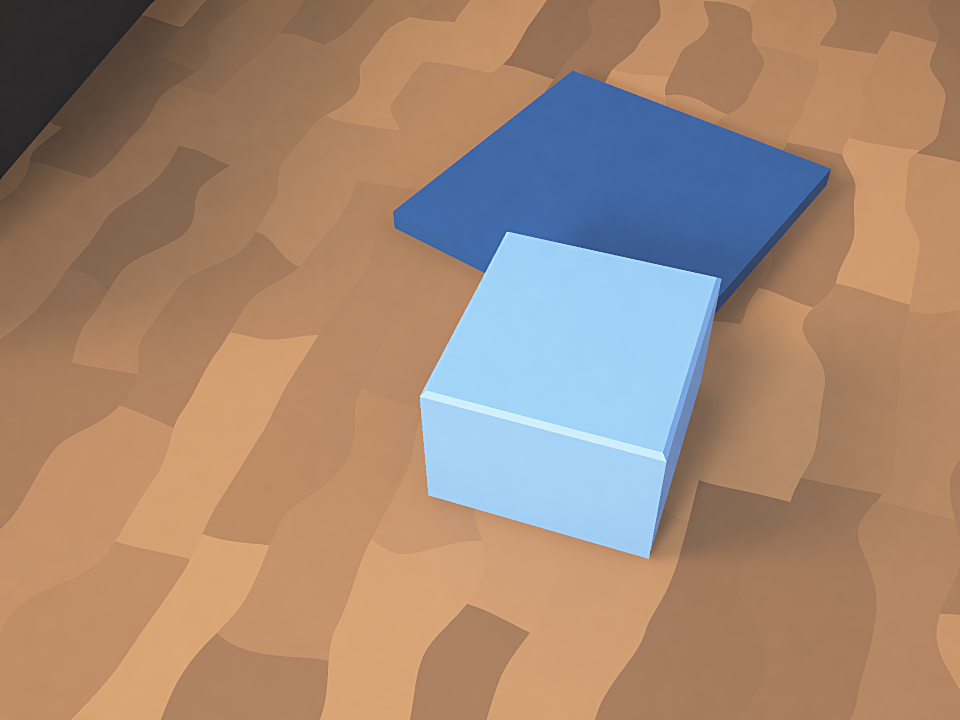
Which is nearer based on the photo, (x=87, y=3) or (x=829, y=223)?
(x=829, y=223)

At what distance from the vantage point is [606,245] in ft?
0.933

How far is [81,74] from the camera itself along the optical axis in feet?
1.158

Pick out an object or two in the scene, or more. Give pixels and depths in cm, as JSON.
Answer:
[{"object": "block", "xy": [569, 391], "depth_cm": 21.0}]

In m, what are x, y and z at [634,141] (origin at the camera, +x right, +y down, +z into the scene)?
(0.046, -0.065, 0.317)

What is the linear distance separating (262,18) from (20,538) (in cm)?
22.3

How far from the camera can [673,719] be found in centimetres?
20.0

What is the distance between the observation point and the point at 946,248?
0.952 ft

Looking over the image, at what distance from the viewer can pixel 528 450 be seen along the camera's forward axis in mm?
211

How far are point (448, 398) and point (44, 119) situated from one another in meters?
0.202

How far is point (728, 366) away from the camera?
26.1 centimetres

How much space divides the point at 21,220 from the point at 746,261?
0.672 feet

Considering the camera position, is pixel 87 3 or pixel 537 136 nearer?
pixel 537 136

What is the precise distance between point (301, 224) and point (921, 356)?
16.9cm

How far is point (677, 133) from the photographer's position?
31.9cm

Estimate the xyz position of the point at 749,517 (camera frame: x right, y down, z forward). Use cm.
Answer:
(5.9, 3.4, 23.1)

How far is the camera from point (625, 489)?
0.685ft

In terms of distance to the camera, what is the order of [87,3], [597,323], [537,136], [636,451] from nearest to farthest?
[636,451], [597,323], [537,136], [87,3]
